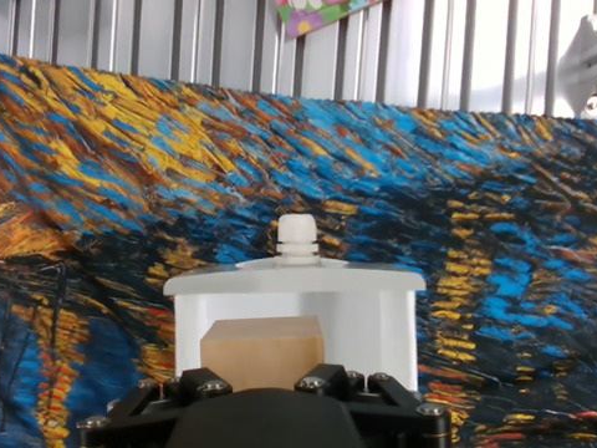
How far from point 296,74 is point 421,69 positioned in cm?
12.1

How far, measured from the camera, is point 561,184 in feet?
1.85

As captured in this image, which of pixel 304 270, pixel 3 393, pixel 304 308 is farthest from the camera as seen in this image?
pixel 3 393

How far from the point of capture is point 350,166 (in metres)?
0.56

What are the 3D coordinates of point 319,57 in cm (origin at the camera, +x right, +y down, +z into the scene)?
(2.0, -16.3, 55.6)

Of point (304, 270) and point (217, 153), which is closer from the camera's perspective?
point (304, 270)

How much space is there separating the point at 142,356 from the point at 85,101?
0.26 metres

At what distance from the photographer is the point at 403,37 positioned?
1.831 ft

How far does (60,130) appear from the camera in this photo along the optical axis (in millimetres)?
546

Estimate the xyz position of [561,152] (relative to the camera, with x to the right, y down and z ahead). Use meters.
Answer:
(0.254, -0.069, 0.562)

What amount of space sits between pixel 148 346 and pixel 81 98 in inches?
9.96

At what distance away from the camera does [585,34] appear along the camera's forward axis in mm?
554

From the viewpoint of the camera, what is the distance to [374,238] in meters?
0.56

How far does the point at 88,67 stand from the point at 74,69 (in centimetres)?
1.4

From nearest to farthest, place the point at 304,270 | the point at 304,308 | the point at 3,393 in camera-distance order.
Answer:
the point at 304,270 → the point at 304,308 → the point at 3,393

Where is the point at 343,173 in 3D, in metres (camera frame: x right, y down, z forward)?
(0.045, -0.050, 0.557)

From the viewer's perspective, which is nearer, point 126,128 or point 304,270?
point 304,270

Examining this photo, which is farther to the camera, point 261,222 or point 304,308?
point 261,222

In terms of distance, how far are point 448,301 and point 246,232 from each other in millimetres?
210

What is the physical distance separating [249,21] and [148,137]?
5.93 inches

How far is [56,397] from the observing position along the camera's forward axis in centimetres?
54.7

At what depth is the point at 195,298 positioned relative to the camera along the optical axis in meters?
0.38

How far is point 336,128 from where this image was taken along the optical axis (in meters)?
0.56
